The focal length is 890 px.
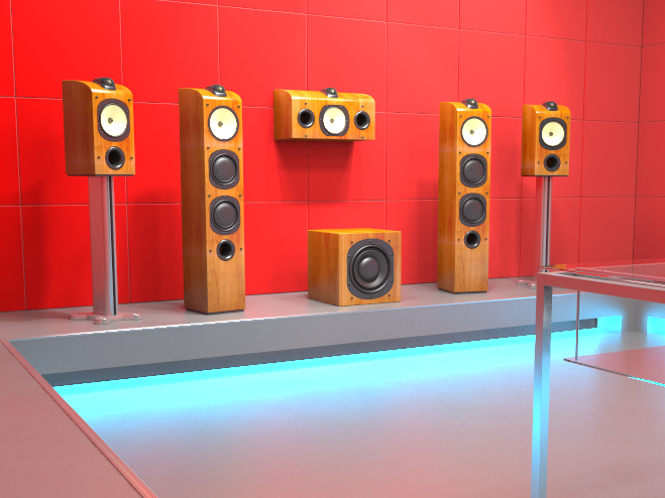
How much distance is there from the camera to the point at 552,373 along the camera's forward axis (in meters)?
4.00

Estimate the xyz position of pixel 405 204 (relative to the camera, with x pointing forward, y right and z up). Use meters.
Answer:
(5.25, 0.43, 0.26)

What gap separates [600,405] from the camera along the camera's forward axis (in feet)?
11.2

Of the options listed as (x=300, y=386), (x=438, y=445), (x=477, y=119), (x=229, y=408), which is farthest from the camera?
(x=477, y=119)

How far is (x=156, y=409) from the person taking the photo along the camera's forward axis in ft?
11.2

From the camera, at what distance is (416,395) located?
3.61 metres

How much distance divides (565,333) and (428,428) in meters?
2.18

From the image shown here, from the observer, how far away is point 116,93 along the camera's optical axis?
12.8ft

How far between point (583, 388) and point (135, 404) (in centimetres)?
184

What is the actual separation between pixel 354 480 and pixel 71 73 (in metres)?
2.65

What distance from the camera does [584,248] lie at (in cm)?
593

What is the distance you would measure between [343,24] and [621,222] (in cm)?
243

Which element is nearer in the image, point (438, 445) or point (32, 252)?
point (438, 445)

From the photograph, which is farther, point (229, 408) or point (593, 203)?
point (593, 203)

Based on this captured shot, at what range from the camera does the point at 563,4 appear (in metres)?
5.70

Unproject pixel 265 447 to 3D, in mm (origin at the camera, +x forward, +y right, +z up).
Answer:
(2920, -219, -653)

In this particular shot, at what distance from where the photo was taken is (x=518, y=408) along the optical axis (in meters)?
3.39

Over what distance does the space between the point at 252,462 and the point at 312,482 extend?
10.6 inches

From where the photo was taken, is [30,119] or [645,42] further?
[645,42]

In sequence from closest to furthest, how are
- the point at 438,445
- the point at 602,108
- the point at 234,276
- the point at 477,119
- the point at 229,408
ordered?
1. the point at 438,445
2. the point at 229,408
3. the point at 234,276
4. the point at 477,119
5. the point at 602,108

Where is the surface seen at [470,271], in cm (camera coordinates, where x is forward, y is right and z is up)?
(486, 75, -12)

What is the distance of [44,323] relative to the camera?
3.93m

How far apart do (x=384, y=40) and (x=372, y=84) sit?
0.84 feet
